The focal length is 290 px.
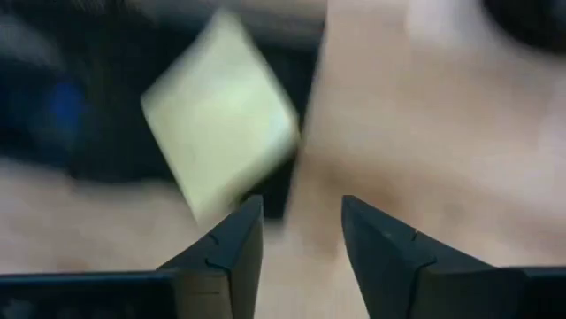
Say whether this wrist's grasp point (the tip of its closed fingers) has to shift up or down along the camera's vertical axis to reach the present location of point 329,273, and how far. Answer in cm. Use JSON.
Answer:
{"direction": "down", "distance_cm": 5.4}

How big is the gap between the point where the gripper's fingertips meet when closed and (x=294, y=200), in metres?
0.077

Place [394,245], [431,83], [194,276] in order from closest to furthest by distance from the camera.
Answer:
[194,276], [394,245], [431,83]

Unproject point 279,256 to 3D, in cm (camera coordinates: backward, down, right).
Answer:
(-18.6, 6.2, -0.1)

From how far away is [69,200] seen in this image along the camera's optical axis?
7.75 inches

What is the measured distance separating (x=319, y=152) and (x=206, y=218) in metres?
0.085

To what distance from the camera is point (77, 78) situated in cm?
18.9

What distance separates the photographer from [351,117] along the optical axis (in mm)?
184

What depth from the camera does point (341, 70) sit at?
18.5 centimetres

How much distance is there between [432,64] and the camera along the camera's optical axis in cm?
18.1

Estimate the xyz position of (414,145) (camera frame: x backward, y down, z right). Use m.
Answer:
(-0.181, -0.009, 0.083)

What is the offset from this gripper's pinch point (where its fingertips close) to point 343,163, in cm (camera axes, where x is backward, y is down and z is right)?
(-7.5, -1.6, 2.9)

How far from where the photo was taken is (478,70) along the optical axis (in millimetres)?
178

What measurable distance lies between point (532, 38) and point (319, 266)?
0.603 feet

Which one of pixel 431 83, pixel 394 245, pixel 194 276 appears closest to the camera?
pixel 194 276

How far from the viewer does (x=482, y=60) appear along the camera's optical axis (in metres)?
0.178

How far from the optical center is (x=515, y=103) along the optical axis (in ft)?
0.581

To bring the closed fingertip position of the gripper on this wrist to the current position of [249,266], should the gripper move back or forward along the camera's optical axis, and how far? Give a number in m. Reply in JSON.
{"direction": "back", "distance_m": 0.034}

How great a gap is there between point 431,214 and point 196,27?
0.192m

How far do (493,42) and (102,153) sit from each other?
0.260 meters

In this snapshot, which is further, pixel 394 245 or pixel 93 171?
pixel 93 171

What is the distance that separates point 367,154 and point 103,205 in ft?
0.589

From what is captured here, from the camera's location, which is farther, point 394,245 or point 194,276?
point 394,245

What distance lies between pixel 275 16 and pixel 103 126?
0.438 feet

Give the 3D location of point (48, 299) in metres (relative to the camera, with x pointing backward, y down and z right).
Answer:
(-0.035, 0.017, -0.028)

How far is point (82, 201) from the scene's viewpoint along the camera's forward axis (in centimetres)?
19.6
